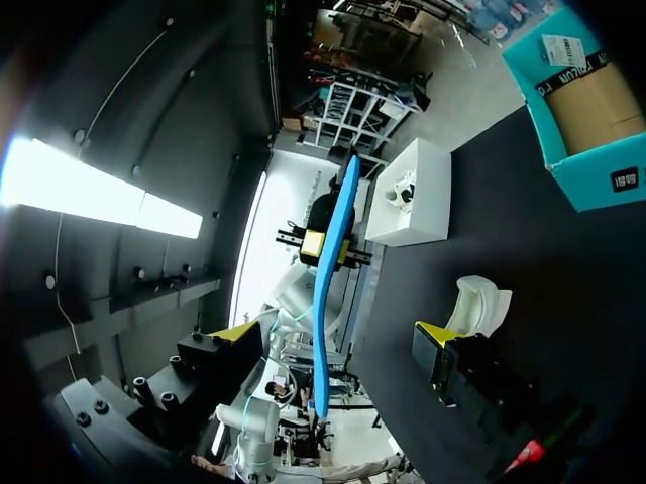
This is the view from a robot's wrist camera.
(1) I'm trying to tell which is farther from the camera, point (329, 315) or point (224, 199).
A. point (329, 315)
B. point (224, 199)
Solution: B. point (224, 199)
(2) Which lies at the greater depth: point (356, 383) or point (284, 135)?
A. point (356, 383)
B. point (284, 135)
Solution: B. point (284, 135)
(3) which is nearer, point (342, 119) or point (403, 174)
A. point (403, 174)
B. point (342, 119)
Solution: A. point (403, 174)
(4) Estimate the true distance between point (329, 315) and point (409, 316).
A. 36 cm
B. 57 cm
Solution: A. 36 cm
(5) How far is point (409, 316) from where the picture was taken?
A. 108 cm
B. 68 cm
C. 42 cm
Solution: B. 68 cm
